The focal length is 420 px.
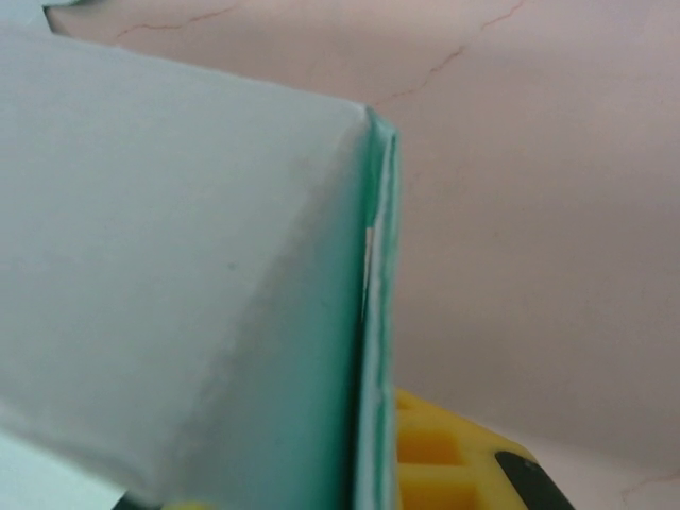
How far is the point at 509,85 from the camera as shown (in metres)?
0.167

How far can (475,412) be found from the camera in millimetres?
145

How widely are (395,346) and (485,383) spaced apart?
0.034 metres

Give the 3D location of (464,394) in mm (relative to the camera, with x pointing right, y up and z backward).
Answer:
(45, -49, -147)

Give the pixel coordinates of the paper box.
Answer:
[192, 267]

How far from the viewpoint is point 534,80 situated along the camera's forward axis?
0.164 meters

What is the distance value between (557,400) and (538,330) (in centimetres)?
2.3

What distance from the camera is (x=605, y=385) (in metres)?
0.136

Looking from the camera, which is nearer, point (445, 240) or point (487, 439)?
point (487, 439)

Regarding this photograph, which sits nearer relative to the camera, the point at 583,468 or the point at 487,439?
the point at 487,439

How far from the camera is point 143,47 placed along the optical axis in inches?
9.09

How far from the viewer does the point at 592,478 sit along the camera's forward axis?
0.430ft

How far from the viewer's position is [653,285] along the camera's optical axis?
0.138 m

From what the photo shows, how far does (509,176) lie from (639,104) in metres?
0.052

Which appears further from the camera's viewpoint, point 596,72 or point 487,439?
point 596,72

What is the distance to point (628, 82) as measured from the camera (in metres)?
0.154

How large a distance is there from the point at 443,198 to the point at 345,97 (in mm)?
66

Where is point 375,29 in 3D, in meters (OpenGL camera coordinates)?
(0.017, 0.104, -0.191)
